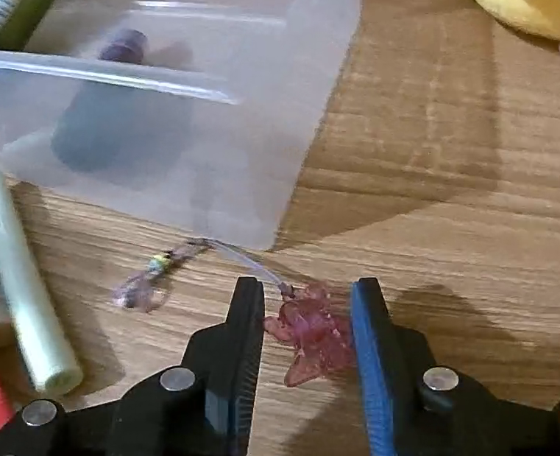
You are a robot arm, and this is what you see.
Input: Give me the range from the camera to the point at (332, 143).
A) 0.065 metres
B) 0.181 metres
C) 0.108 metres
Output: B
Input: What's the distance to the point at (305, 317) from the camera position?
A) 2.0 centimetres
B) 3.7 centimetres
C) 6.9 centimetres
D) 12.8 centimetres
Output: D
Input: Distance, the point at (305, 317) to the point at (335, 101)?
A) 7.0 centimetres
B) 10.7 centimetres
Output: B
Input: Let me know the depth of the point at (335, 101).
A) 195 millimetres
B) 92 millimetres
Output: A
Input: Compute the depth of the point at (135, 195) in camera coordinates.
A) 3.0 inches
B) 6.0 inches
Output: B
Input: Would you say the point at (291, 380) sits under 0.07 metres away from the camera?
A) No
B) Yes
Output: A
